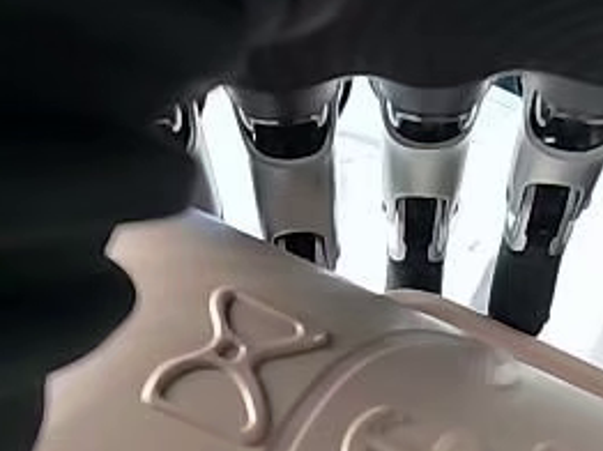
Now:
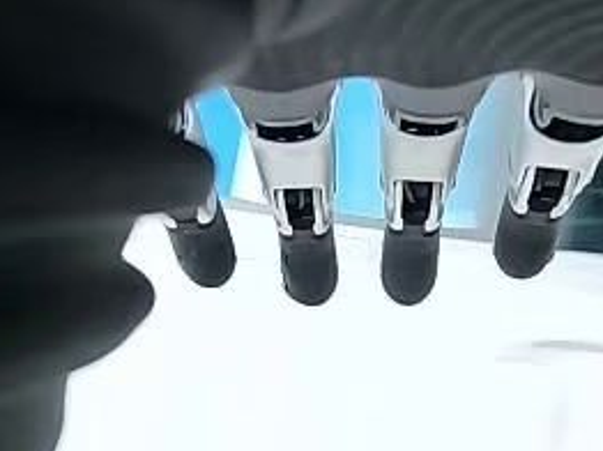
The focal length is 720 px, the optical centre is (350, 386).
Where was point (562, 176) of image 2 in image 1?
on the gripper
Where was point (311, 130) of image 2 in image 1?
on the gripper
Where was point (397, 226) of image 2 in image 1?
on the gripper
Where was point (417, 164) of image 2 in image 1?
on the gripper
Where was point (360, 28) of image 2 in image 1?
on the gripper
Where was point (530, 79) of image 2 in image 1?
on the gripper
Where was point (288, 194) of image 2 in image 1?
on the gripper
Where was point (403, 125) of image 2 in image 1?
on the gripper
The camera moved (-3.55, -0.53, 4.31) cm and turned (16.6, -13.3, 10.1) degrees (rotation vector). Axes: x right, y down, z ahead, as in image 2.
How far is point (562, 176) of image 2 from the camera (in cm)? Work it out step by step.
In image 1: it moves with the camera, so can't triangulate
Depth by eye ≈ 13.9 cm
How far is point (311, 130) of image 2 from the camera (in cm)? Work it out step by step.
In image 1: it moves with the camera, so can't triangulate
Depth by eye ≈ 12.8 cm
